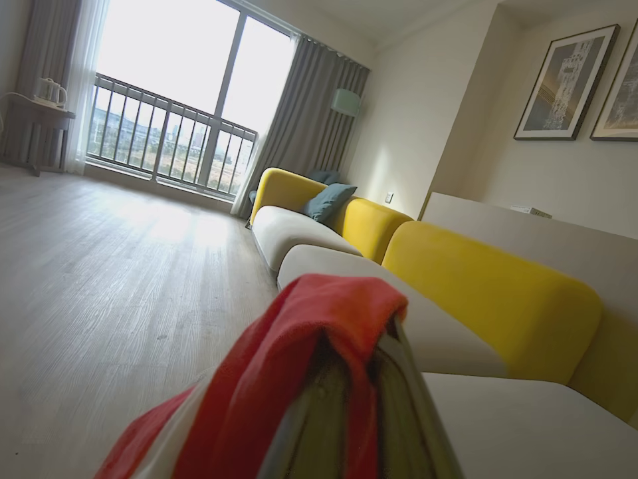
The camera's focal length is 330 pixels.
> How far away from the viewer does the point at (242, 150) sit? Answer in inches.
150.1in.
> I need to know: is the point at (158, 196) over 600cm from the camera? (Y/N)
N.
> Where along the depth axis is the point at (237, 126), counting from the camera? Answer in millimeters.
3704mm.
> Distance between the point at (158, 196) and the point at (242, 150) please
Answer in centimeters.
99.8cm.
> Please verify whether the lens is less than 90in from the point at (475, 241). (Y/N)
Y.
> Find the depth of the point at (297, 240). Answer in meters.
1.897m.
